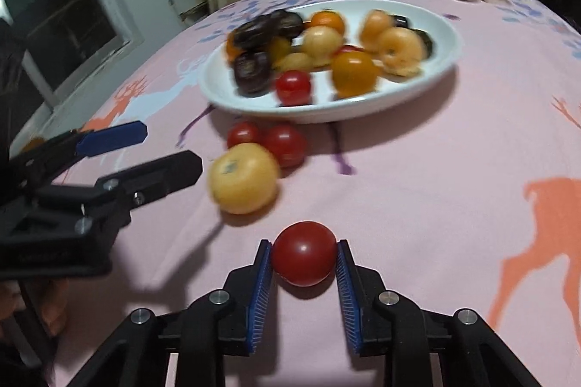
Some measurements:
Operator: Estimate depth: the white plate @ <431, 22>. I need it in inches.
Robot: 8.8in
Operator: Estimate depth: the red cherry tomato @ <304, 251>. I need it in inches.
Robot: 4.2in
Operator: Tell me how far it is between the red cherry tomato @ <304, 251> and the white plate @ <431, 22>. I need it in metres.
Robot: 0.269m
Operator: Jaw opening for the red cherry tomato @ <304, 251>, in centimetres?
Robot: 2.7cm
